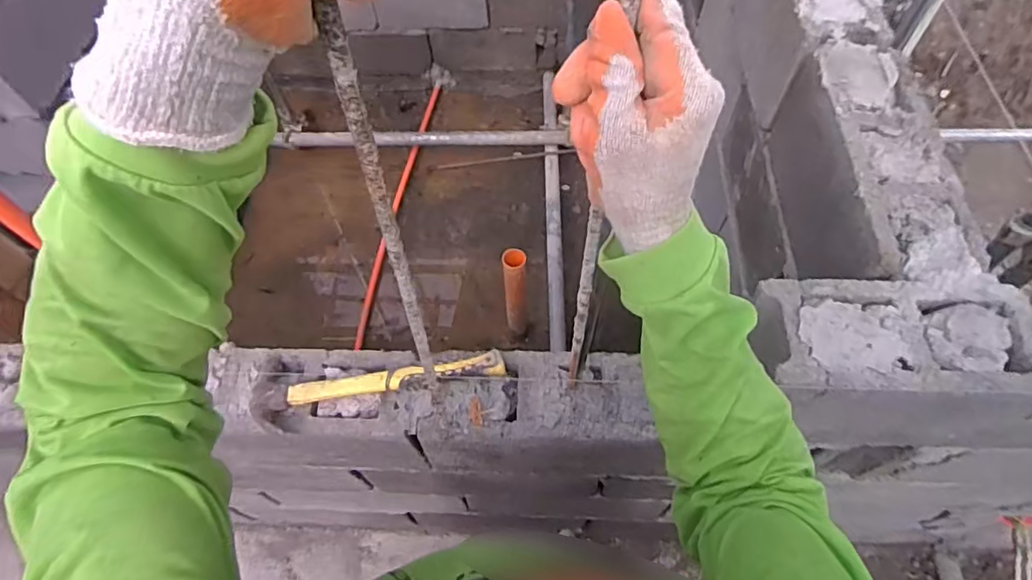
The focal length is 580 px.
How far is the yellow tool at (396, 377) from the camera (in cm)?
76.9
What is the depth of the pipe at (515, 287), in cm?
155.5
